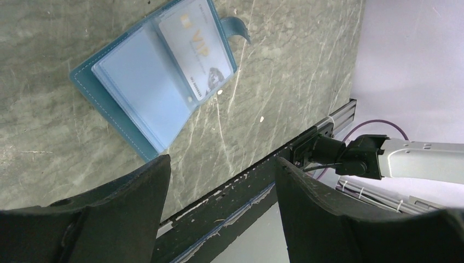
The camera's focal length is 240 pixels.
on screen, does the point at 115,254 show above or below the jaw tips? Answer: Below
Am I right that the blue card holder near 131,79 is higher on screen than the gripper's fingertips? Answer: Yes
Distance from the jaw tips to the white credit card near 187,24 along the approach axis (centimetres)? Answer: 13.6 centimetres
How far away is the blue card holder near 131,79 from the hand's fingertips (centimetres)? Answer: 10.1 centimetres
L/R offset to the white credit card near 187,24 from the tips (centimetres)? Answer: Left by 3.6 centimetres
